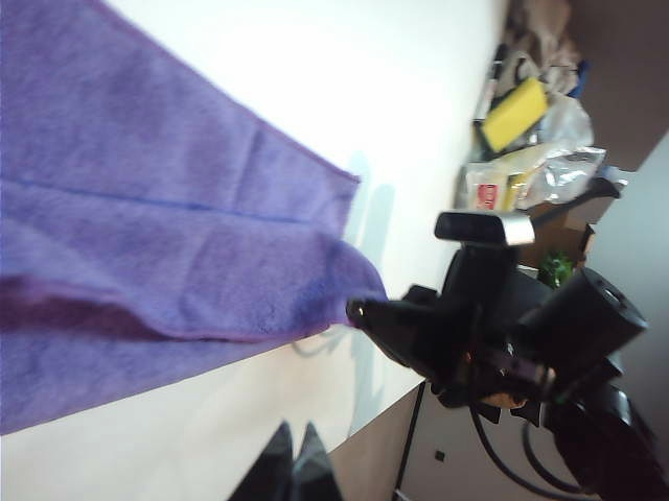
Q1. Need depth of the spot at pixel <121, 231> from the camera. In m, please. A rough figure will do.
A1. approximately 0.18 meters

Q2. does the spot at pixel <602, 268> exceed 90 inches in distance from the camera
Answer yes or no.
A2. yes

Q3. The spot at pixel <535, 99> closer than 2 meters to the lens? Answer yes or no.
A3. yes

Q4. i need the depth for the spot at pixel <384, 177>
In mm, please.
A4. approximately 454 millimeters

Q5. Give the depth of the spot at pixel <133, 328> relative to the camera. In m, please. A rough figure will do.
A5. approximately 0.19 meters

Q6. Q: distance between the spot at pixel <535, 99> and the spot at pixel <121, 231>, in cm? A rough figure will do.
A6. approximately 72 centimeters

